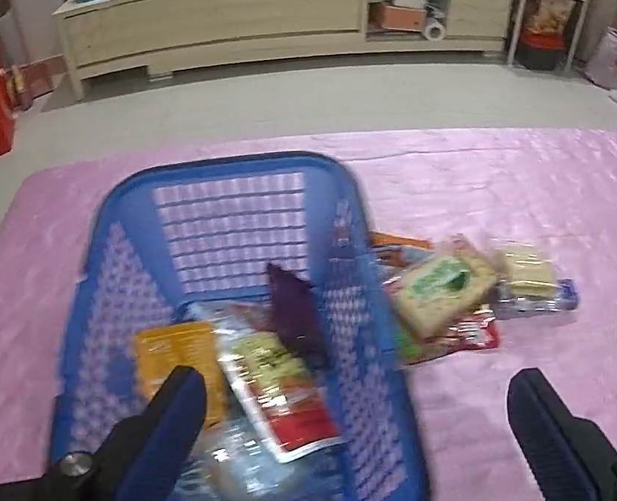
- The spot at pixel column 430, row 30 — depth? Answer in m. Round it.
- Roughly 1.50 meters.
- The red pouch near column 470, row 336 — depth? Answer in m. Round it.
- Roughly 0.34 meters.
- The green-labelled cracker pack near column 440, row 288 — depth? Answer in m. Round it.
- Roughly 0.35 meters.
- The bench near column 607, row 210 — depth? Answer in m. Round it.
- Roughly 0.43 meters.
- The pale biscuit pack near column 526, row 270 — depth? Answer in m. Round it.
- Roughly 0.35 meters.
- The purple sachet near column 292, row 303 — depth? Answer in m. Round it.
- Roughly 0.34 meters.
